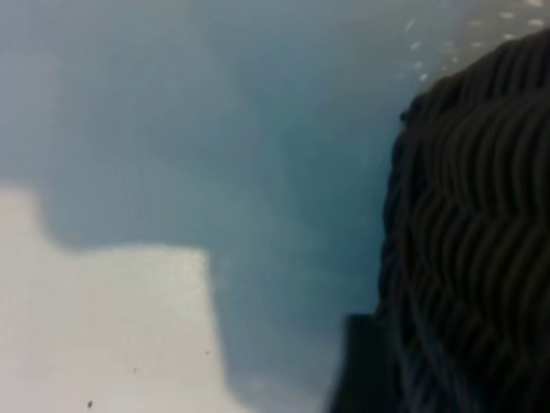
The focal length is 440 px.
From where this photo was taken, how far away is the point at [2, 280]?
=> 9.8 cm
